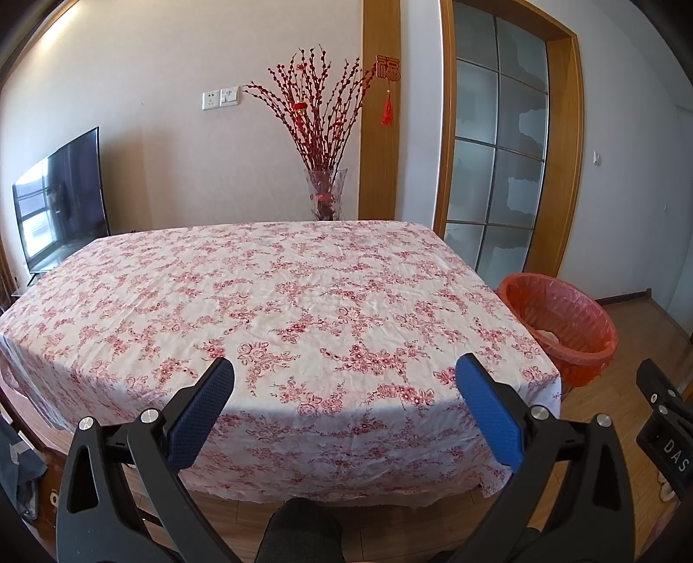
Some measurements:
### how much further back is the flowered tablecloth seen at (277, 303) compared to the spot at (441, 402)
I need it in cm.
13.9cm.

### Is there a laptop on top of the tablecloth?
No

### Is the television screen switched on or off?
It looks off

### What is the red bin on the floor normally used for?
Holding rubbish

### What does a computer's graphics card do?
It processes and produces the images shown on the screen.

### Check: the spot at (153, 391) nearer than 39cm to camera?
Yes.

